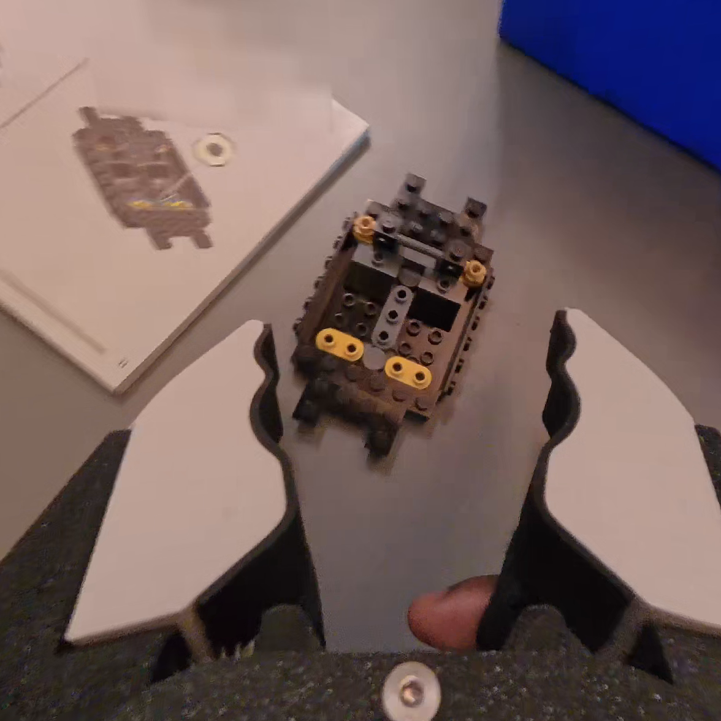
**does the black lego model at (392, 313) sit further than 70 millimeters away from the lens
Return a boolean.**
true

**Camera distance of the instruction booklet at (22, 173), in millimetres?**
The camera is 182 millimeters from the instruction booklet at (22, 173).

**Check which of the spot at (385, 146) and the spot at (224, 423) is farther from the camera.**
That's the spot at (385, 146).

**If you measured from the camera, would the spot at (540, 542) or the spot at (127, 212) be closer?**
The closer one is the spot at (540, 542).

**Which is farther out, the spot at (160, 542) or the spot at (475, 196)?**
the spot at (475, 196)

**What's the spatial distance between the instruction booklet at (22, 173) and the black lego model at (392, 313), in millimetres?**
That's roughly 133 millimeters.

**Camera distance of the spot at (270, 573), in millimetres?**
72 millimeters or so.

